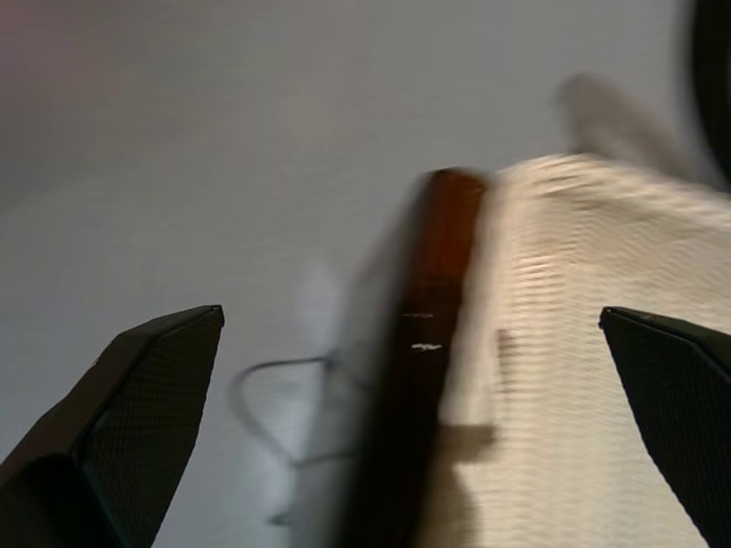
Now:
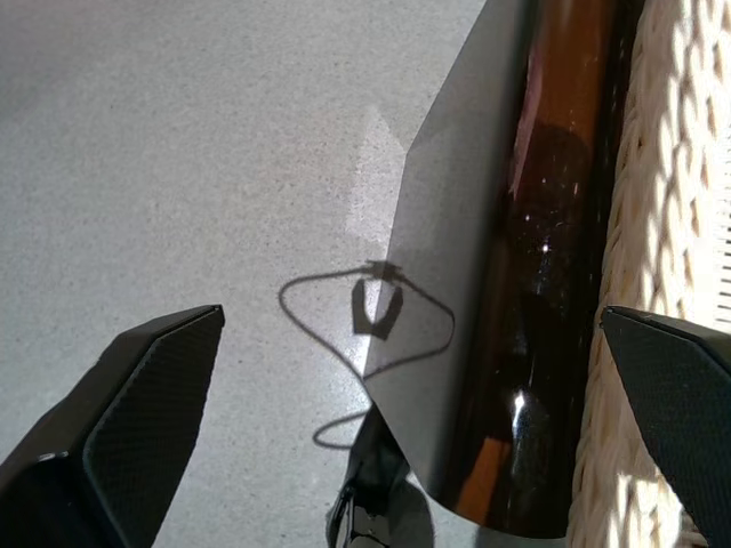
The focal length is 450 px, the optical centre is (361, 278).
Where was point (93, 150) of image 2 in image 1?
[47, 257]
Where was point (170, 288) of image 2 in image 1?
hidden
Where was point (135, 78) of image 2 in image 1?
[102, 198]
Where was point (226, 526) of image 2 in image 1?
out of view
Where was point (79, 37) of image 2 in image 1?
[57, 155]
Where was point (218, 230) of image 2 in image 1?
hidden
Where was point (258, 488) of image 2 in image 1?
out of view
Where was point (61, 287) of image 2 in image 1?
out of view
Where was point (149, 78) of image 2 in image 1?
[115, 199]
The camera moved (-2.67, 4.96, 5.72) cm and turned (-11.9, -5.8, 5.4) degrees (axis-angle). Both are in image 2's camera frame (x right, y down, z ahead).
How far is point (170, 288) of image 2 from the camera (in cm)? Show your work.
Same point in image 1: hidden, so can't triangulate
Estimated depth: about 56.6 cm
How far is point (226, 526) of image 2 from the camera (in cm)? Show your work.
Same point in image 1: out of view, so can't triangulate
Estimated depth: about 53.5 cm
